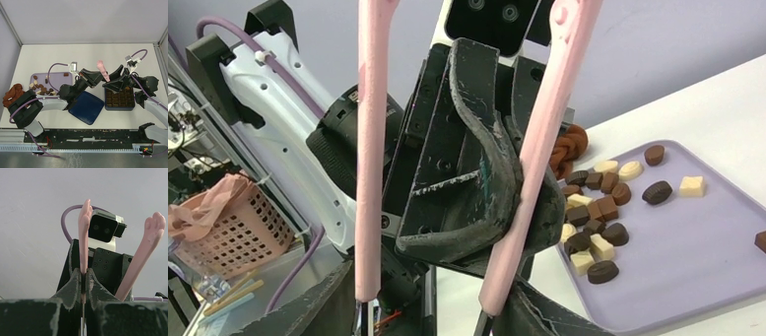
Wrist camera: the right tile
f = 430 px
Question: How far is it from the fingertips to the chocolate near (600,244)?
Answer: 17.0 in

